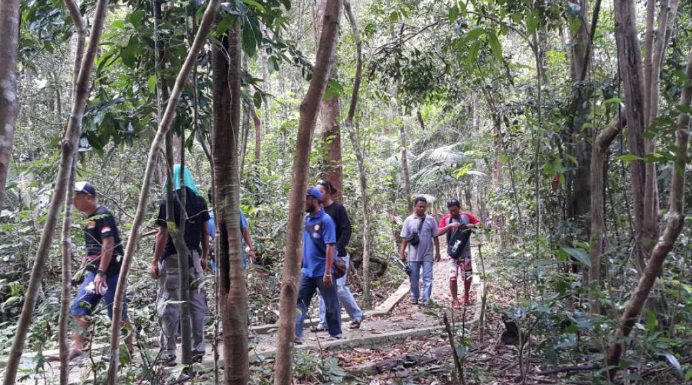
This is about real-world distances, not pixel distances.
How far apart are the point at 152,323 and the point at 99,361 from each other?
1.68 meters

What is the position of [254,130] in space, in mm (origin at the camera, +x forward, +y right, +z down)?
(18206, -3216, -2151)

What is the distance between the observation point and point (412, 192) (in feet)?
67.6

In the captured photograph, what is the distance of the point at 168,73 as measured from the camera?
3408 mm

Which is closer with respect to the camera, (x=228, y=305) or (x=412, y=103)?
(x=228, y=305)

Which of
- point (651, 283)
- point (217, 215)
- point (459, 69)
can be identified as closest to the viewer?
point (651, 283)

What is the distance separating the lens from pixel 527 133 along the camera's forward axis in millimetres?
6816

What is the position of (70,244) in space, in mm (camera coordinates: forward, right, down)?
(2368, -1263, 239)

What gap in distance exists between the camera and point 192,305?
15.7 ft

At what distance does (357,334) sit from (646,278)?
4.35 metres

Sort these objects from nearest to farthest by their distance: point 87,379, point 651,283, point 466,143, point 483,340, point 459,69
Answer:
point 651,283
point 87,379
point 483,340
point 459,69
point 466,143

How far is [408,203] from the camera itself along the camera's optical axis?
46.2 feet

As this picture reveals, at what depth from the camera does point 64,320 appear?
2.33 metres

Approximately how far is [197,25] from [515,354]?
10.9ft

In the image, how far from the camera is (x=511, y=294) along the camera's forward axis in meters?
7.65

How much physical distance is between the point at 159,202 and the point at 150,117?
1.19 m

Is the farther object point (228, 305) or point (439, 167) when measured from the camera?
point (439, 167)

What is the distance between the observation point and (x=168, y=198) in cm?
364

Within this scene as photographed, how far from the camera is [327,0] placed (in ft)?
9.50

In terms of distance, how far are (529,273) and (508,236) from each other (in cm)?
599

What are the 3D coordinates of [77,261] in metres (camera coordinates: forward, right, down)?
(6.01, -3.12, 0.80)

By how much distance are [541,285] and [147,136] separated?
115 inches

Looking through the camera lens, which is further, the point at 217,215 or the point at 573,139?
the point at 573,139
